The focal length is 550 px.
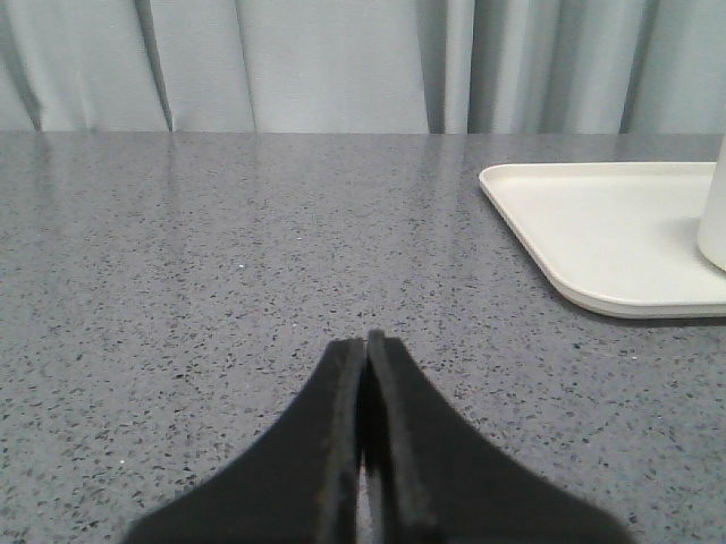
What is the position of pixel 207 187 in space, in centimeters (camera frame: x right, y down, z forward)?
(-12.4, -4.7, 44.1)

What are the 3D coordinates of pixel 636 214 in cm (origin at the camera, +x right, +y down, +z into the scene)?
(19.1, -2.2, 39.2)

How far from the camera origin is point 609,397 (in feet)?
0.73

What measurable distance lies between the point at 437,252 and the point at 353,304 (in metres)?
0.08

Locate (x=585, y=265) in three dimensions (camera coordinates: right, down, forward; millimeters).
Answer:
(128, 11, 322)

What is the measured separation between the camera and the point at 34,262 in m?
0.32

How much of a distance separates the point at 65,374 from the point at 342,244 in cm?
16.9

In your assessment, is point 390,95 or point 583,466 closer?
point 583,466

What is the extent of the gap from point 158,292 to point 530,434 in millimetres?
195

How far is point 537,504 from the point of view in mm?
61

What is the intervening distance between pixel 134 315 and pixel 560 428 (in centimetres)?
19.8

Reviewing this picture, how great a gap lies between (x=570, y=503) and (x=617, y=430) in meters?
0.17

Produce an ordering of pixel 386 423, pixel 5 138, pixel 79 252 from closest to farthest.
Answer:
1. pixel 386 423
2. pixel 79 252
3. pixel 5 138

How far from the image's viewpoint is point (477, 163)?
1.662 ft

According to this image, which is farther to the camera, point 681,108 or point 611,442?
point 681,108

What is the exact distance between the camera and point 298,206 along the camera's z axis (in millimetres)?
406

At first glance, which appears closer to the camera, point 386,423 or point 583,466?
point 386,423

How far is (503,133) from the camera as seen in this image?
0.61 metres

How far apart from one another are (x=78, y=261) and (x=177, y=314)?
0.301 feet

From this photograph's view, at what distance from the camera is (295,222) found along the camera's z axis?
1.240 ft

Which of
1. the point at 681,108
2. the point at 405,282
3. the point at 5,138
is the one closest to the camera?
the point at 405,282

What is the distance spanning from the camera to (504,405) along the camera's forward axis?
21.8 centimetres

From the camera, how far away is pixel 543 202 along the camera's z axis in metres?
0.41
